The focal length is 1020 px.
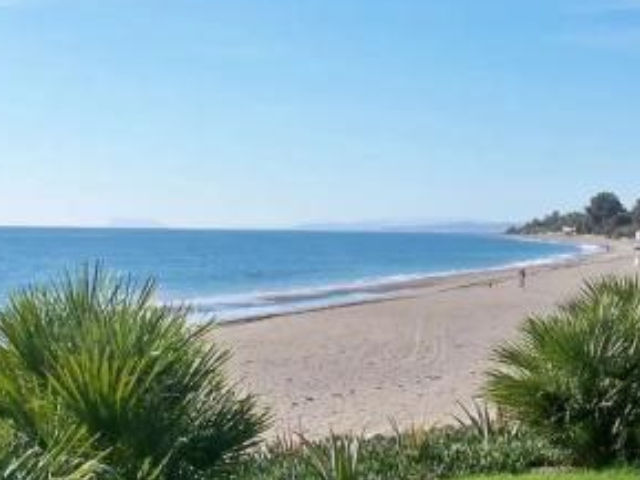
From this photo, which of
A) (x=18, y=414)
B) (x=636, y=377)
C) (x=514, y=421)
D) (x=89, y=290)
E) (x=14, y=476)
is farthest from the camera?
(x=514, y=421)

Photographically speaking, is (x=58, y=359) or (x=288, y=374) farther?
(x=288, y=374)

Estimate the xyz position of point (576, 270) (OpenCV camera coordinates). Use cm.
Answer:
(1834, 222, 7271)

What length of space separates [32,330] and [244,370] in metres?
17.3

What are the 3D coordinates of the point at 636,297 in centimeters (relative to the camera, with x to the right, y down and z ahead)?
(286, 52, 920)

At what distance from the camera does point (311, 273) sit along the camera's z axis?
7920 cm

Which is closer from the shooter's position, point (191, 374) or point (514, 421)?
point (191, 374)

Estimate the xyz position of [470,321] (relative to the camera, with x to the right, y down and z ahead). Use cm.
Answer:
(505, 275, 3420)

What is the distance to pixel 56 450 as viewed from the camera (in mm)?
4175

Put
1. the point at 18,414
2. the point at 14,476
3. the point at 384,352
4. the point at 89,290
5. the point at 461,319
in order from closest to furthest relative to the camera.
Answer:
the point at 14,476 < the point at 18,414 < the point at 89,290 < the point at 384,352 < the point at 461,319

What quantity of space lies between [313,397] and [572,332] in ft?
35.5

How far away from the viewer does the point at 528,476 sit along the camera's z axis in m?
7.75

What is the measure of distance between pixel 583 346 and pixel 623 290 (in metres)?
1.43

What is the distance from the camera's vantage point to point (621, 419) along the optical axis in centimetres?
818

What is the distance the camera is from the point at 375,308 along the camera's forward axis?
3969 centimetres

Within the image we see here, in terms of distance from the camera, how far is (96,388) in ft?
15.9

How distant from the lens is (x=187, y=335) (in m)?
5.59

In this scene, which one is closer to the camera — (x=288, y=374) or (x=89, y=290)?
(x=89, y=290)

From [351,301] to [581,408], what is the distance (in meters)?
36.1

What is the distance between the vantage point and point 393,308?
1557 inches

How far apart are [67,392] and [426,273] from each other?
74.8 meters

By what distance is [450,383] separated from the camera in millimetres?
20194

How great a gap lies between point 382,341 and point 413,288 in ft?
86.9
